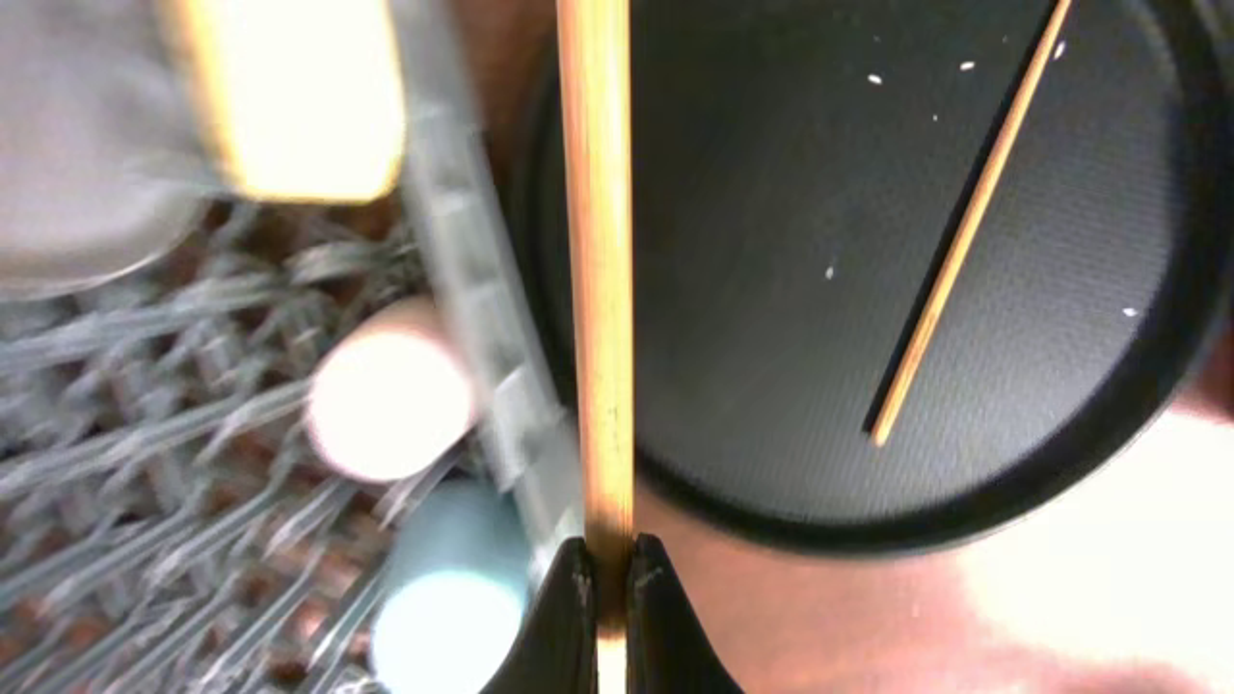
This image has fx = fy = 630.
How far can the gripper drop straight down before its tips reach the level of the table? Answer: 25.2 centimetres.
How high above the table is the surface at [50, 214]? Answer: 9.1 centimetres.
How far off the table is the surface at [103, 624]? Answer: 1.9 centimetres.
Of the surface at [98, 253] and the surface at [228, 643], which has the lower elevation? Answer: The surface at [228, 643].
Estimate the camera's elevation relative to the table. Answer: 34.1 centimetres.
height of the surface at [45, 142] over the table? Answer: 8.1 centimetres.
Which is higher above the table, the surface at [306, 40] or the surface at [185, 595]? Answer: The surface at [306, 40].
